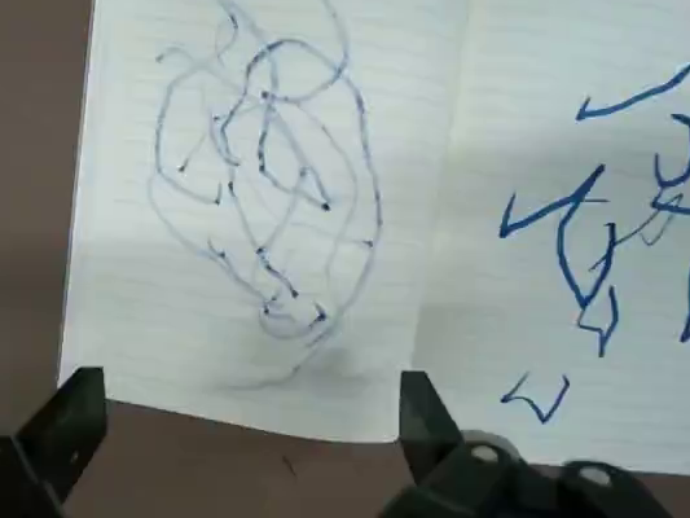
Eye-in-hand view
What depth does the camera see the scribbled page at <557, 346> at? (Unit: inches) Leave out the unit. 8
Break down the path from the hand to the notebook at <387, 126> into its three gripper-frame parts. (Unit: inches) right by 2, then up by 3, then forward by 2
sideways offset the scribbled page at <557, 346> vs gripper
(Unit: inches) right by 5
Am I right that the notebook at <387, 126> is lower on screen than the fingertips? no
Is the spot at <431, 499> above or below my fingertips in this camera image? below
